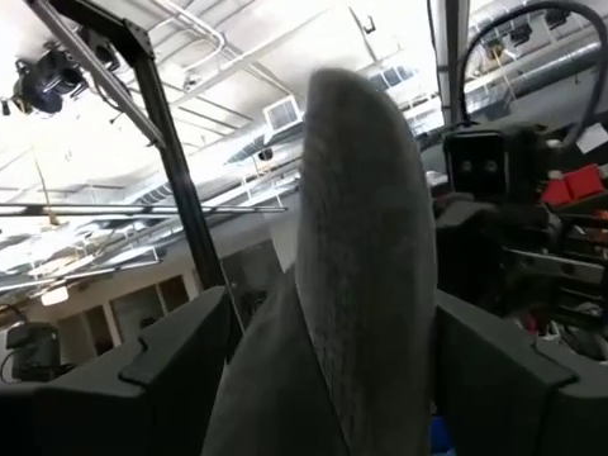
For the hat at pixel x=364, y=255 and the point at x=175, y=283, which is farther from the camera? The point at x=175, y=283.
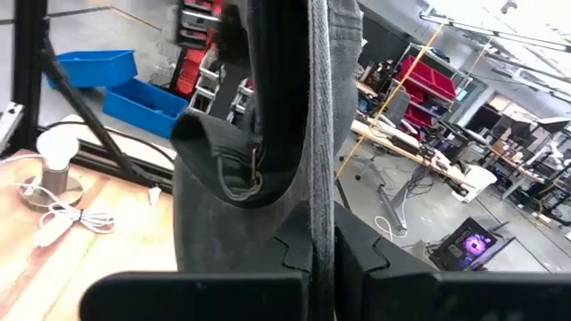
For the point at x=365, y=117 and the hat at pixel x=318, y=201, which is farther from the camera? The point at x=365, y=117.
